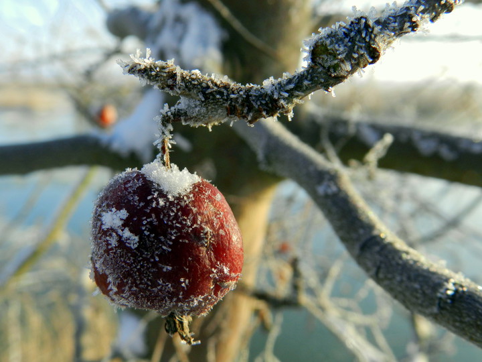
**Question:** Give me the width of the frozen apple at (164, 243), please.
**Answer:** About 3 centimeters

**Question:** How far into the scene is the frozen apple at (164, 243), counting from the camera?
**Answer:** About 9 centimeters

